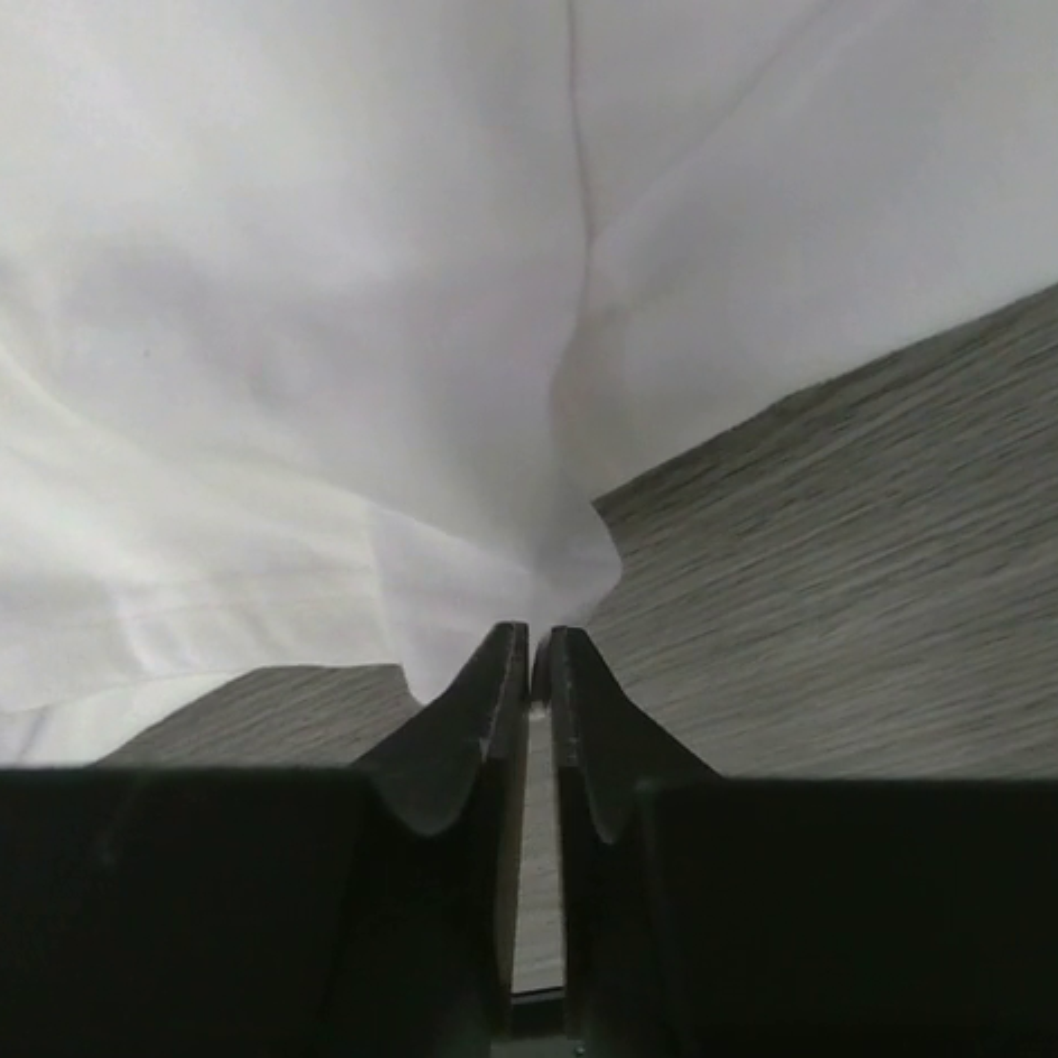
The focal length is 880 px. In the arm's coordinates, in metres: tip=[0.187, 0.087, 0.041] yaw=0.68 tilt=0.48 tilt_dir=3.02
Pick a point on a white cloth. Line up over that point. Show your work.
White cloth: pixel (263, 323)
Going straight down, the gripper lands at: (571, 585)
Error right in the picture ≈ -0.059 m
Error up in the picture ≈ 0.044 m
Picture right, in the arm's axes = (cos(yaw), sin(yaw)) = (cos(0.68), sin(0.68)) = (0.778, 0.629)
Picture up, in the arm's axes = (-sin(yaw), cos(yaw)) = (-0.629, 0.778)
Move = error right × picture right + error up × picture up = -0.059 × (0.778, 0.629) + 0.044 × (-0.629, 0.778) = (-0.074, -0.003) m
Goal = tip + move = (0.187, 0.087) + (-0.074, -0.003) = (0.113, 0.084) m
Distance to move = √((-0.074)² + (-0.003)²) = 0.074 m
Lined up before the move (within 0.02 m)? 0.074 ≥ 0.02, so no
